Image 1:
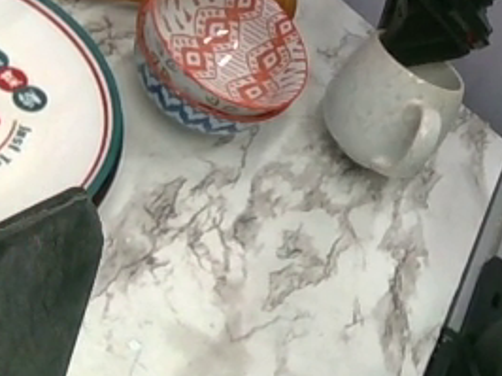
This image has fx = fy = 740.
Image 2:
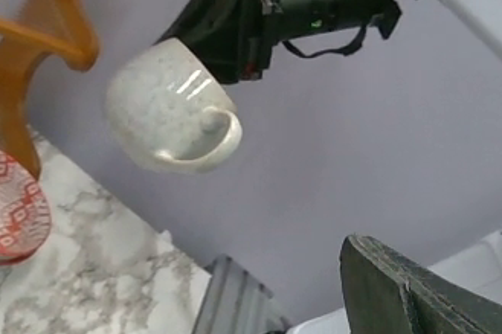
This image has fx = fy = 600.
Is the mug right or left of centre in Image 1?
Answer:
right
